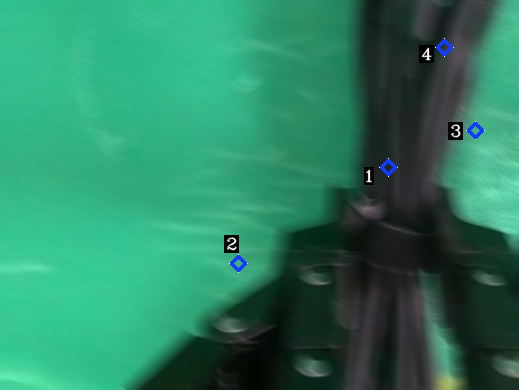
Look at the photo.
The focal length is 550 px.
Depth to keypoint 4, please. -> 133 mm.
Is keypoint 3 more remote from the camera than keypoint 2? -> No.
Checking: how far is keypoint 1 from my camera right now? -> 144 mm.
